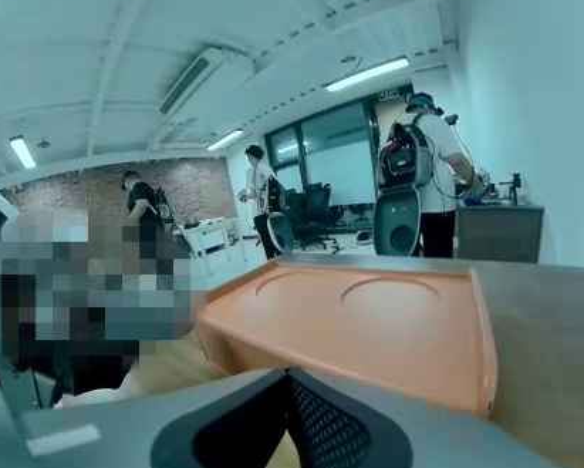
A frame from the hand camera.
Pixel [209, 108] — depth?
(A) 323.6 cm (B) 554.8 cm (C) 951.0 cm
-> A
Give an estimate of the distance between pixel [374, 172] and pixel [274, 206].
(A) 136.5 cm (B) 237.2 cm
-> B
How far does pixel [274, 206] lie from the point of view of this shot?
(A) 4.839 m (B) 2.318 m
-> B
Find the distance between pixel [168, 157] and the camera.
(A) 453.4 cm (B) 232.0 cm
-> A
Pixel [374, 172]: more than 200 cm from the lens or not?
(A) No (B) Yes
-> B
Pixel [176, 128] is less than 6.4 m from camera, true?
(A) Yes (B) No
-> A
